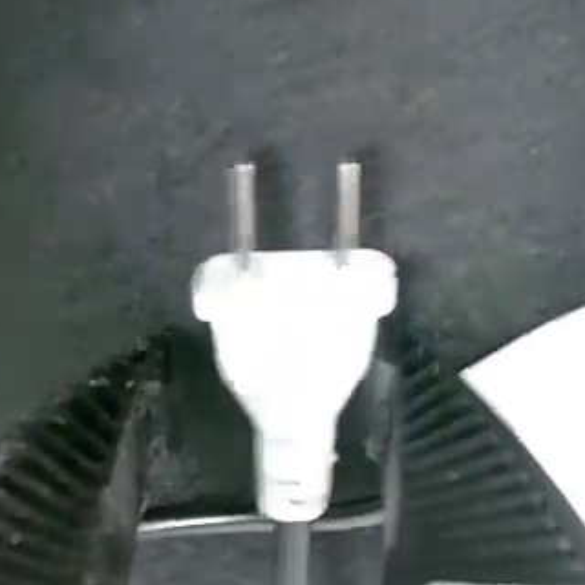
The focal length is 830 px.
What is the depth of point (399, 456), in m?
0.101
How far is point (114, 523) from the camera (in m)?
0.100
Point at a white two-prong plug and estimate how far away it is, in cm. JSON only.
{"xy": [293, 317], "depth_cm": 10.8}
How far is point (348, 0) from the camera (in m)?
0.094
